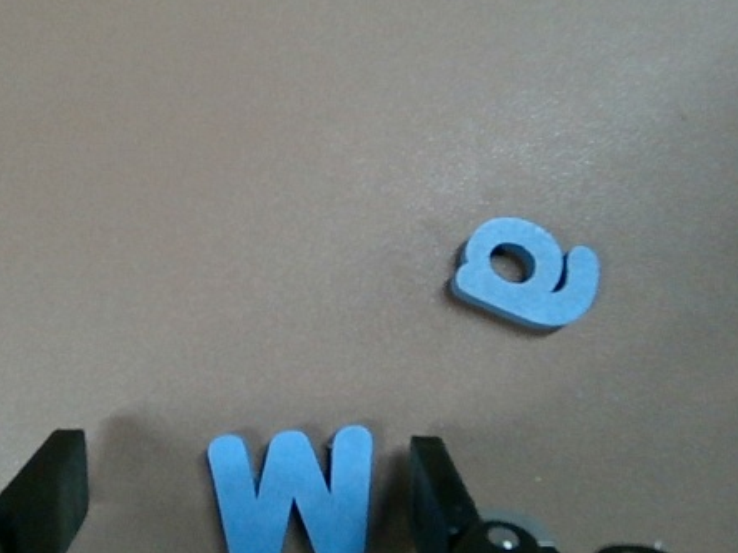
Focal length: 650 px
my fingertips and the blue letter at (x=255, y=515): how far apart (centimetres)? 1.6 centimetres
